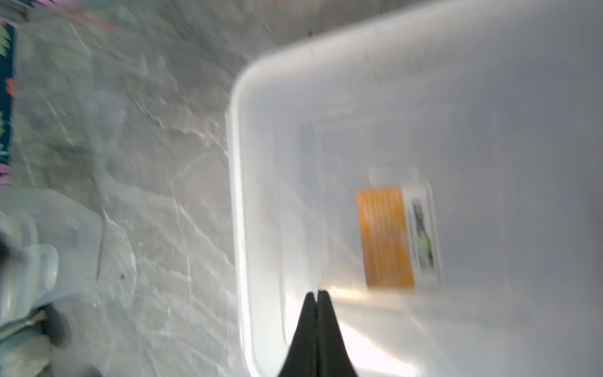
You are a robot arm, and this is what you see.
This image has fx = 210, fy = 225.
How far is it from the spot at (535, 203) over to the orange label at pixel (384, 237) (cm)? A rough figure will do. Answer in JSON. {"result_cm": 10}
Quick one: the orange label at pixel (384, 237) or the spot at (152, 41), which is farther out from the camera? Answer in JSON. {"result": "spot at (152, 41)"}
Given the spot at (535, 203) and the spot at (174, 343), return the one farther from the camera. Answer in JSON. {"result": "spot at (174, 343)"}
Work out which of the spot at (387, 98) and the spot at (125, 62) is closer to the camera. Answer in JSON. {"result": "spot at (387, 98)"}
The spot at (316, 24) is how far from the camera (cm)? A rough figure will do. Answer in JSON. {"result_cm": 19}
distance from camera to the spot at (205, 82) (cm)? A rough figure will do. Answer in JSON. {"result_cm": 23}
I'd like to know the distance between the spot at (387, 98) and the spot at (125, 62). Report lengths in cm. A rough figure will do. Answer in JSON. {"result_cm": 34}
